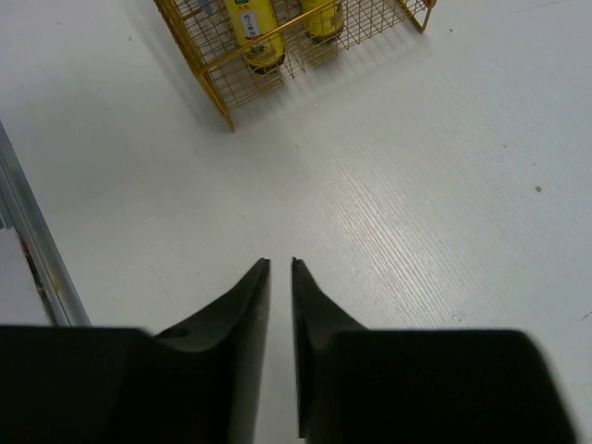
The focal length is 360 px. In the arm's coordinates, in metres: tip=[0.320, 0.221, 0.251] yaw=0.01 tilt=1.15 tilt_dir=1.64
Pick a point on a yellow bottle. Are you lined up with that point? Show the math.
Yellow bottle: at (252, 16)
Spot straight below the gripper: (318, 302)
Error right in the picture ≈ -0.050 m
Error up in the picture ≈ 0.244 m
Picture right, in the arm's axes = (cos(yaw), sin(yaw)) = (cos(0.01), sin(0.01)) = (1.000, 0.010)
Picture up, in the arm's axes = (-sin(yaw), cos(yaw)) = (-0.010, 1.000)
Move = error right · picture right + error up · picture up = -0.050 · (1.000, 0.010) + 0.244 · (-0.010, 1.000) = (-0.052, 0.243) m
Target = tip + move = (0.320, 0.221) + (-0.052, 0.243) = (0.268, 0.464) m
Length of the move = √((-0.052)² + 0.243²) = 0.249 m
Lined up (within 0.02 m)? 0.249 ≥ 0.02, so no
